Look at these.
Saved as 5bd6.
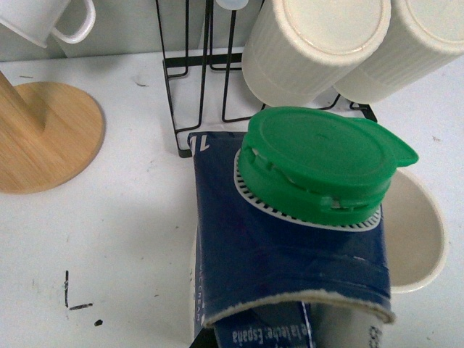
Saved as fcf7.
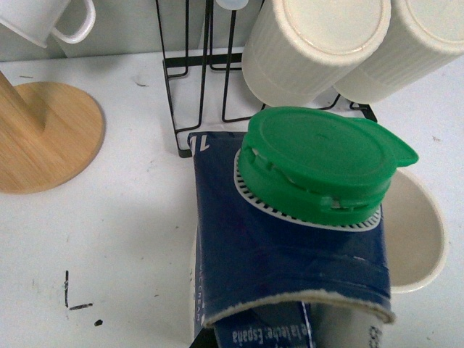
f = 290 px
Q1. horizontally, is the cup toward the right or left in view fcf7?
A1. left

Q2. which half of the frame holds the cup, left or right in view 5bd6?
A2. left

